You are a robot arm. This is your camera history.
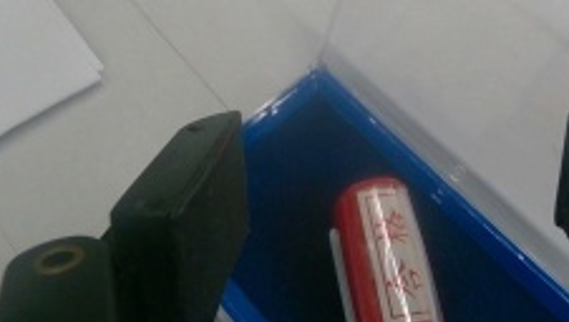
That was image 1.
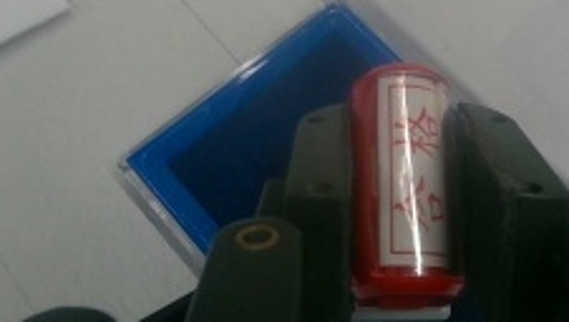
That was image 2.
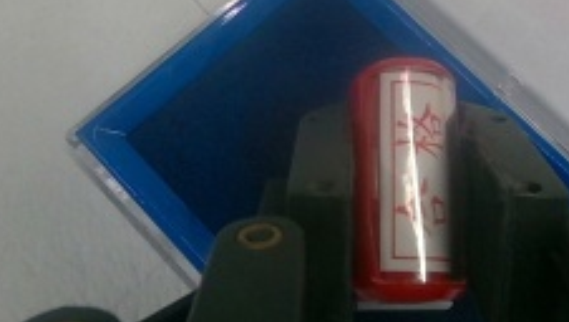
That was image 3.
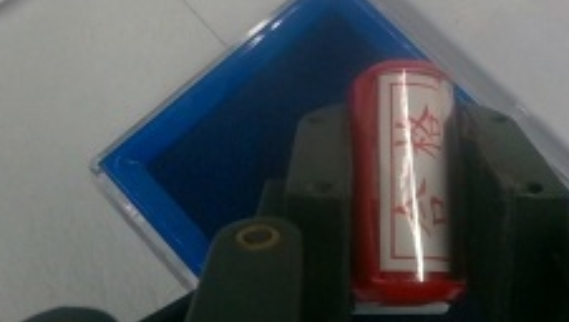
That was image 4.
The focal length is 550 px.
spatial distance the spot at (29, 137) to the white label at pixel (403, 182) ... 11.5 cm.
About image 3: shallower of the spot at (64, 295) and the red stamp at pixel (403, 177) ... The red stamp at pixel (403, 177).
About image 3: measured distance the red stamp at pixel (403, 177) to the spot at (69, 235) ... 9.4 cm.
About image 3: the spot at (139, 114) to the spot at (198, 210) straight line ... 2.8 cm.
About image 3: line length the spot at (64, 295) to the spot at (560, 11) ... 16.0 cm.
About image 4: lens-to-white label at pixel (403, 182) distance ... 9.3 cm.
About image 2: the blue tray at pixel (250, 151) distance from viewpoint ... 16.1 cm.
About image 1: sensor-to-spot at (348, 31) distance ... 23.5 cm.
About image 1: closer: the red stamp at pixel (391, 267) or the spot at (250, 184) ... The red stamp at pixel (391, 267).
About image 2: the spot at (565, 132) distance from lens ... 17.4 cm.
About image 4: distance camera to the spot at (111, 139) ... 16.1 cm.
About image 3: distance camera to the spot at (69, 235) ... 14.8 cm.
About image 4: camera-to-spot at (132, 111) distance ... 16.3 cm.
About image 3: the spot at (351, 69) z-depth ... 13.9 cm.
